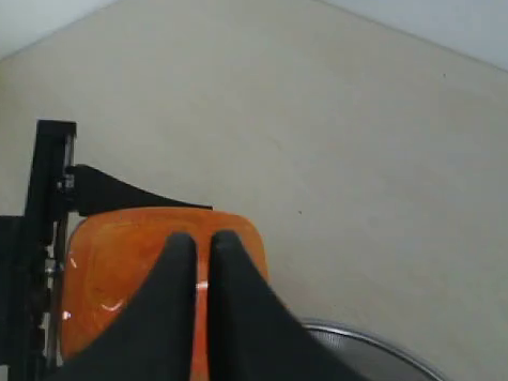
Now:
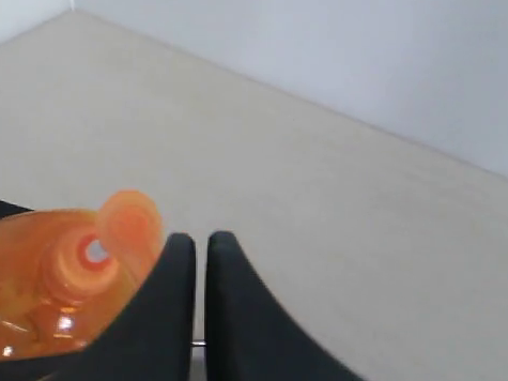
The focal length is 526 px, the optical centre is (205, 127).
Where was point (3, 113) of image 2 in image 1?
[130, 66]
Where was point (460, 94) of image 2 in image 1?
out of view
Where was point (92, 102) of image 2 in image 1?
[218, 57]
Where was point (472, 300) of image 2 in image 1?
out of view
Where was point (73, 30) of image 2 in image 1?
out of view
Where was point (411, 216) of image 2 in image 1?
out of view
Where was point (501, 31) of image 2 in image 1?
out of view
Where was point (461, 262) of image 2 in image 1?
out of view
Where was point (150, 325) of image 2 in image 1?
on the gripper
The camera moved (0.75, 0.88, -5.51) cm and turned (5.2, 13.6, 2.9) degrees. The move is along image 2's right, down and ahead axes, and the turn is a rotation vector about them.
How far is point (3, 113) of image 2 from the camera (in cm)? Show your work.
Same point in image 1: (130, 66)
Lens distortion: small
With the camera's turn undone = (130, 66) rotated by (-5.2, -13.6, -2.9) degrees = (-6, 119)
Parallax in x = -6 − 3 = -9 px, too small to triangulate
Estimated depth ≈ 75.2 cm
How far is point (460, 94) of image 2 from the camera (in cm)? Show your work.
Same point in image 1: out of view, so can't triangulate
Estimated depth ≈ 51.6 cm
